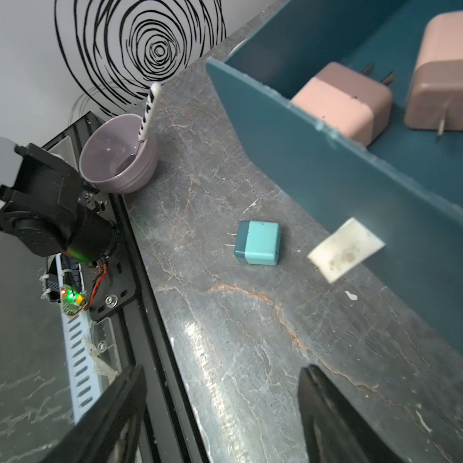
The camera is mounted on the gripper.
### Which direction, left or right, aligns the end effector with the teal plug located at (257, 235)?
right

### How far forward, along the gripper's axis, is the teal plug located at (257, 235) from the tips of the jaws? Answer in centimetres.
18.4

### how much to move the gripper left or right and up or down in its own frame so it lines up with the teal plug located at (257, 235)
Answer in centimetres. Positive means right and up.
(3.7, -4.1)

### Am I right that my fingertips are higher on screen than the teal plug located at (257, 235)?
no

